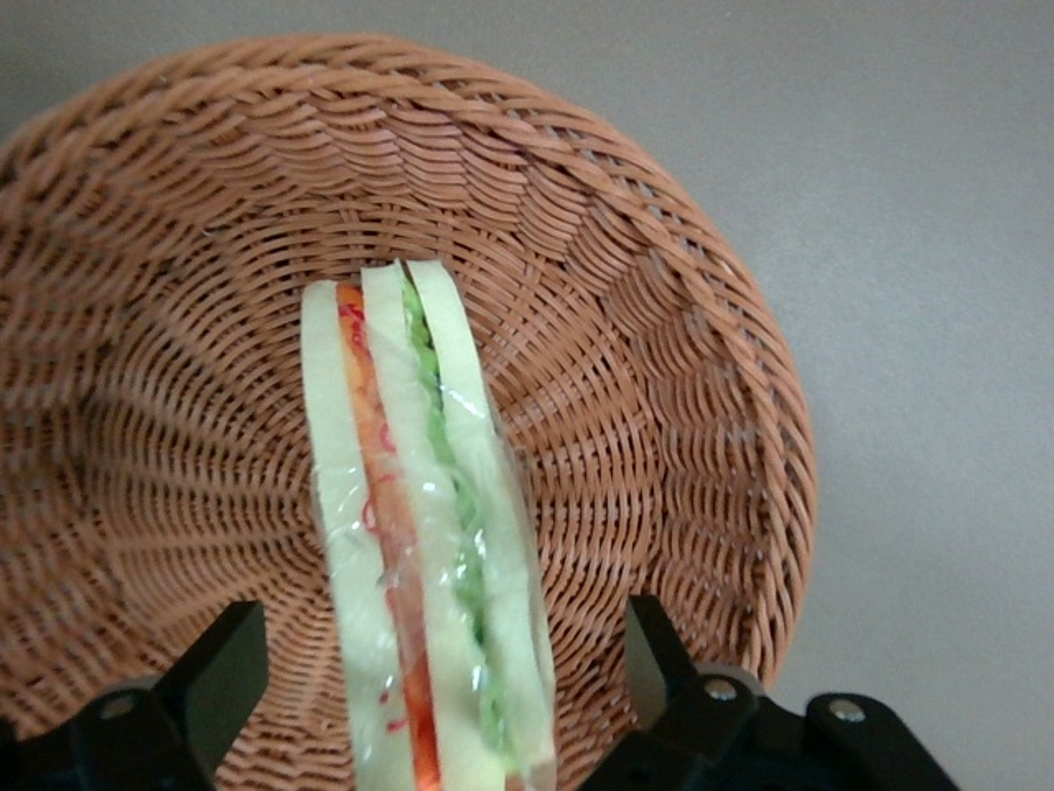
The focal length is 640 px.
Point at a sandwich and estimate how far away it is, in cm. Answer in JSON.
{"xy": [422, 518], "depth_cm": 15.3}
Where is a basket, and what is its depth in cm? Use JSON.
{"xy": [173, 205], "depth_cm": 20.0}
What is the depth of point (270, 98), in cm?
17.4
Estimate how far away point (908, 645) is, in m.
0.274
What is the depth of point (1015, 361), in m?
0.246
